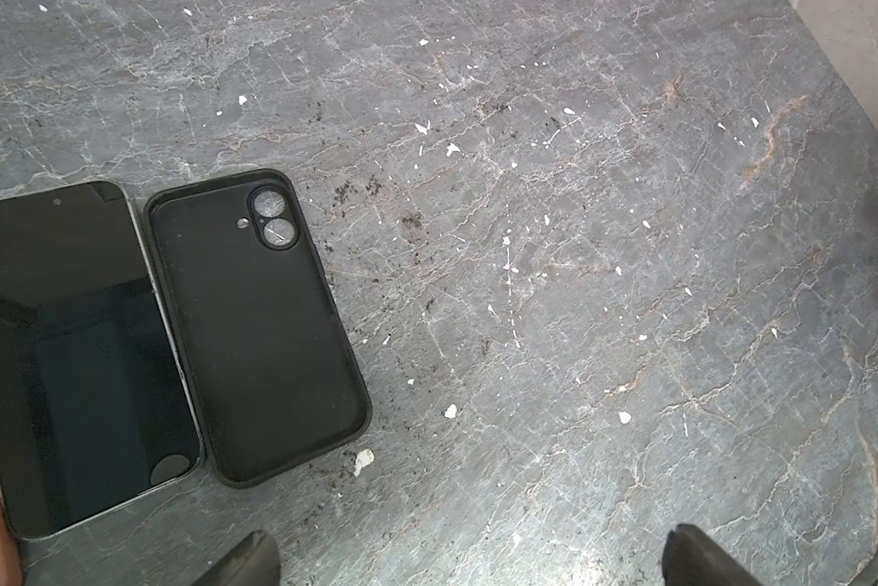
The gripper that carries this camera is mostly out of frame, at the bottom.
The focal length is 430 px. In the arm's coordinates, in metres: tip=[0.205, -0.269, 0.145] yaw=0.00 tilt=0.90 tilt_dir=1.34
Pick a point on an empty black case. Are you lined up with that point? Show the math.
Empty black case: at (260, 323)
Where the gripper would land, going straight down: (395, 536)
Error right in the picture ≈ -0.078 m
Error up in the picture ≈ 0.097 m
Picture right, in the arm's axes = (cos(yaw), sin(yaw)) = (cos(0.00), sin(0.00)) = (1.000, 0.000)
Picture up, in the arm's axes = (-sin(yaw), cos(yaw)) = (0.000, 1.000)
Move = error right × picture right + error up × picture up = -0.078 × (1.000, 0.000) + 0.097 × (0.000, 1.000) = (-0.078, 0.097) m
New position = tip + move = (0.205, -0.269) + (-0.078, 0.097) = (0.127, -0.172) m
Distance to move = √((-0.078)² + 0.097²) = 0.124 m
Lined up (within 0.02 m)? 0.124 ≥ 0.02, so no
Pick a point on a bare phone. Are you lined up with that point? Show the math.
Bare phone: at (68, 350)
Where the gripper would land, going straight down: (395, 536)
Error right in the picture ≈ -0.155 m
Error up in the picture ≈ 0.075 m
Picture right, in the arm's axes = (cos(yaw), sin(yaw)) = (cos(0.00), sin(0.00)) = (1.000, 0.000)
Picture up, in the arm's axes = (-sin(yaw), cos(yaw)) = (0.000, 1.000)
Move = error right × picture right + error up × picture up = -0.155 × (1.000, 0.000) + 0.075 × (0.000, 1.000) = (-0.155, 0.075) m
New position = tip + move = (0.205, -0.269) + (-0.155, 0.075) = (0.050, -0.194) m
Distance to move = √((-0.155)² + 0.075²) = 0.172 m
Lined up (within 0.02 m)? 0.172 ≥ 0.02, so no
